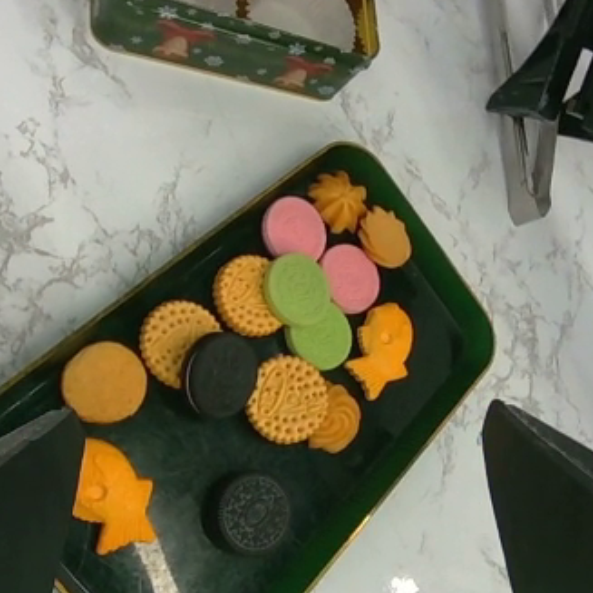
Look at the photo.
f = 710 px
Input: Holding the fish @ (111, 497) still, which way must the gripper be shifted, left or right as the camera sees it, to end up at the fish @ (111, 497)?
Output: left
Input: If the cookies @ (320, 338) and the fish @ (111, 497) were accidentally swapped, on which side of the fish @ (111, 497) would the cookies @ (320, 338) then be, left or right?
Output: left
